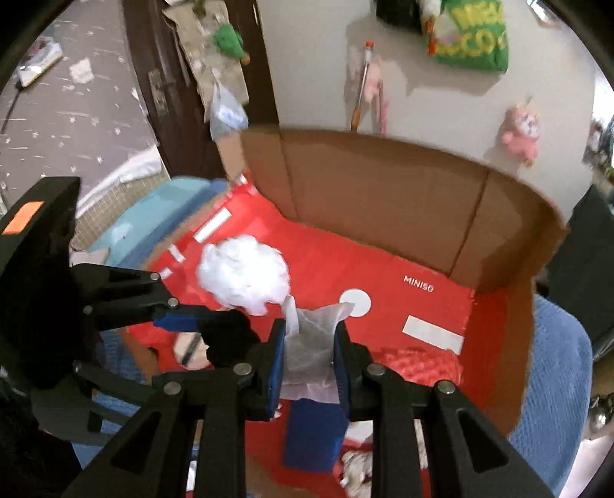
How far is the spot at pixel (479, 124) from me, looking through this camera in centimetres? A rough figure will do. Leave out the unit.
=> 66
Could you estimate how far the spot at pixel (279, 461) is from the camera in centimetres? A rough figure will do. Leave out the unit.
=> 14
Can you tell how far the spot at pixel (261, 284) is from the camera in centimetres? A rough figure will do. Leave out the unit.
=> 20
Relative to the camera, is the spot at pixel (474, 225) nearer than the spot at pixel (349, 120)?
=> yep
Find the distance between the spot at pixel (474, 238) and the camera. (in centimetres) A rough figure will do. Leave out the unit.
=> 18
